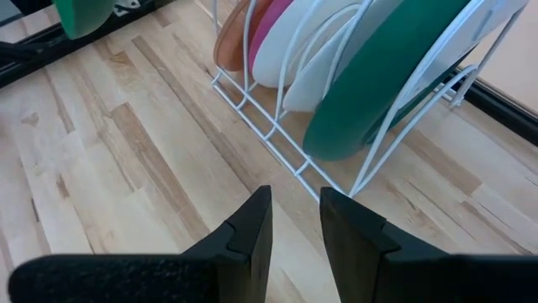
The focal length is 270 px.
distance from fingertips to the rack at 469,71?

~13 in

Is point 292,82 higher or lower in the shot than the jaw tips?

higher

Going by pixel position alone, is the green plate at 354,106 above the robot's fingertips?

yes

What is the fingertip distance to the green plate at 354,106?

~5 in

